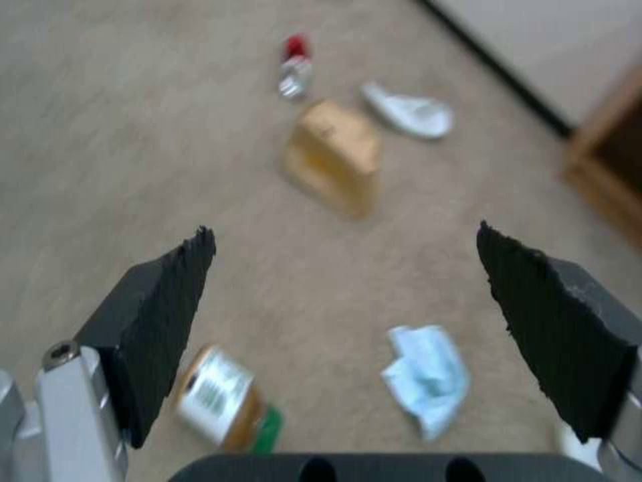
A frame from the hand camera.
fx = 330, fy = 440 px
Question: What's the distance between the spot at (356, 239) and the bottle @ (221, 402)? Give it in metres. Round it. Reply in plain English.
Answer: The real-world distance between the spot at (356, 239) and the bottle @ (221, 402) is approximately 0.33 m.

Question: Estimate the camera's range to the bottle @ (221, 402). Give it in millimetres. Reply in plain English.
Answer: The bottle @ (221, 402) lies at roughly 295 mm from the camera.

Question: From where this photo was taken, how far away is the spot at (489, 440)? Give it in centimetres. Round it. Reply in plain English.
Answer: From the lens, the spot at (489, 440) is about 45 cm away.

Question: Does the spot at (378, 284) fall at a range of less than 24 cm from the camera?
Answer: no

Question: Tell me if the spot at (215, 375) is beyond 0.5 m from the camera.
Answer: no

